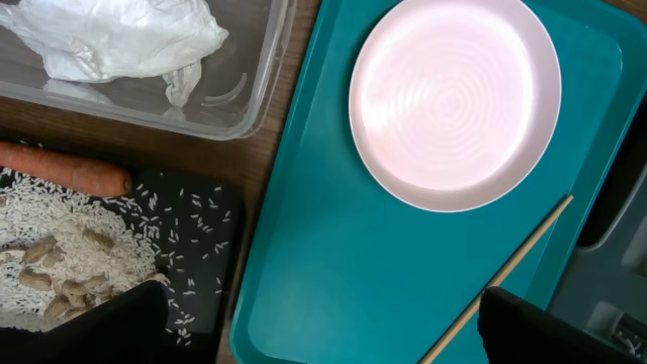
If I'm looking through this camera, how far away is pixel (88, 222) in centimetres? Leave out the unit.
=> 27.2
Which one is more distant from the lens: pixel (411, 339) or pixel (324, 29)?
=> pixel (411, 339)
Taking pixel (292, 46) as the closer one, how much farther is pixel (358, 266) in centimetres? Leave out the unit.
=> 4.7
